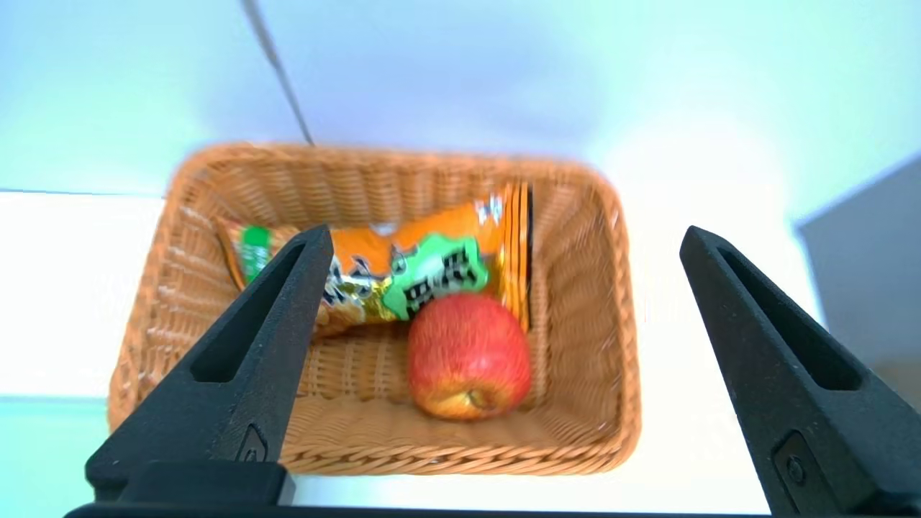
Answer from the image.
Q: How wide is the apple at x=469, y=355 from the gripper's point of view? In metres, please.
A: It measures about 0.077 metres.
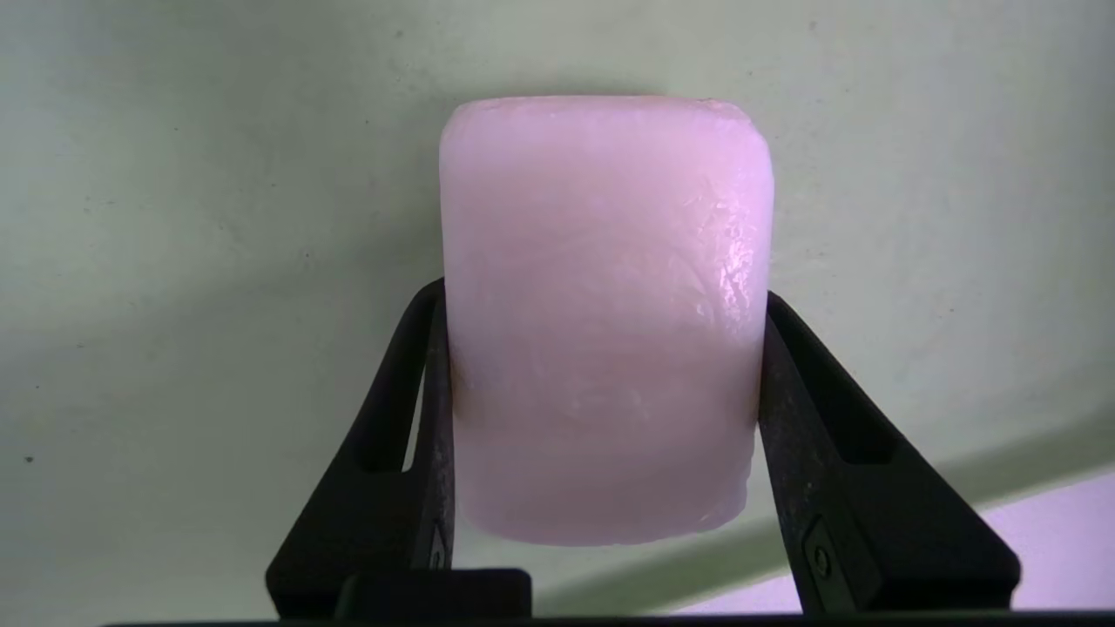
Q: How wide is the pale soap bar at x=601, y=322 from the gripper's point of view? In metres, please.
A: It measures about 0.064 metres.
